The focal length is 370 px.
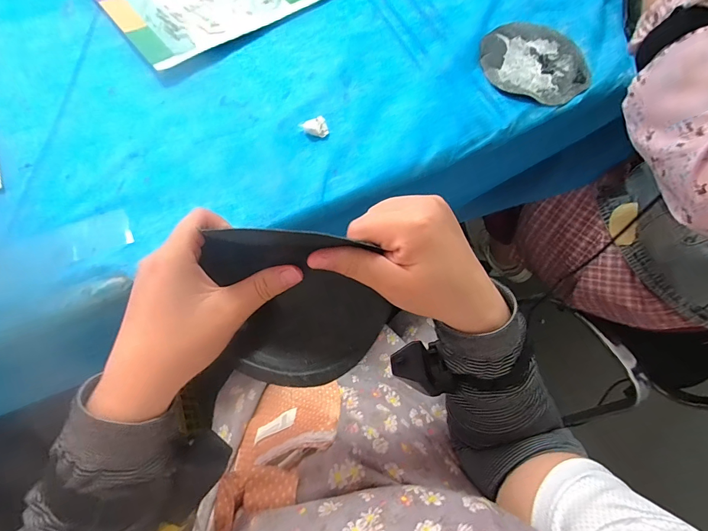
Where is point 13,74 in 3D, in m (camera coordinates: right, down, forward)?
(-0.413, -0.231, 0.442)

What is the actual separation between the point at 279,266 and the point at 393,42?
406mm

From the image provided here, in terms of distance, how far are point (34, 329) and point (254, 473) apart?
0.247 meters

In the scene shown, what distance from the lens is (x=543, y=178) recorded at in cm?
67.4

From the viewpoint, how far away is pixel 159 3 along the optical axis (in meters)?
0.490

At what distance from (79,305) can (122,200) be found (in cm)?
11.5

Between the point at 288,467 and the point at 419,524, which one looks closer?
the point at 419,524

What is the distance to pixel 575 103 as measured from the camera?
0.472 metres

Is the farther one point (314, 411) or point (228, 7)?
point (228, 7)

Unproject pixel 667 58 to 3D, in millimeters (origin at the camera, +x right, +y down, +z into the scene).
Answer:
(262, -173, 305)

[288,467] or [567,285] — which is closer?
[288,467]

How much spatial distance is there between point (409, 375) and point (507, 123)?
34.1 cm

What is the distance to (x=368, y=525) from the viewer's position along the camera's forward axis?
25.1cm

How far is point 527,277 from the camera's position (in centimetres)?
95.7

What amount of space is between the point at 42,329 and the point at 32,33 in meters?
0.397

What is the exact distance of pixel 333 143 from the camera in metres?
0.427

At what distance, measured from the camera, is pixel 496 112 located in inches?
17.87

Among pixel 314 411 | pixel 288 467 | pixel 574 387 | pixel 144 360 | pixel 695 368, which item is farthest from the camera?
pixel 574 387

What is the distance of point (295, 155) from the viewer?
418mm

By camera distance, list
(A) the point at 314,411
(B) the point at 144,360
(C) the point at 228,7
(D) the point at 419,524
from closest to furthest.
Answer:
(B) the point at 144,360, (D) the point at 419,524, (A) the point at 314,411, (C) the point at 228,7

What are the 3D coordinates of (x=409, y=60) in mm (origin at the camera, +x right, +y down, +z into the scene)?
(73, -271, 484)

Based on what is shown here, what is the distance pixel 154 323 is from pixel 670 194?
419mm

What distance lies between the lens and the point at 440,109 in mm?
450
